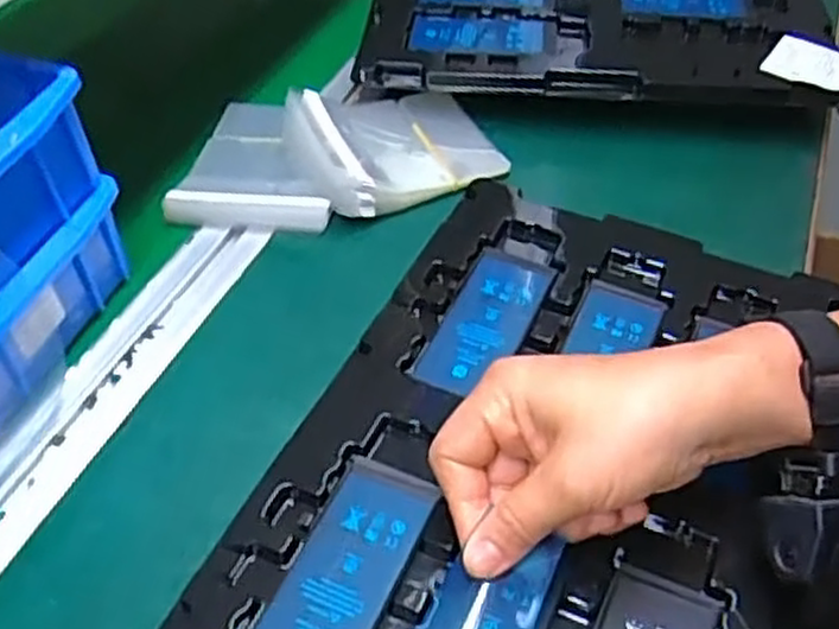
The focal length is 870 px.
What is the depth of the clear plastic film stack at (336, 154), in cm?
53.2
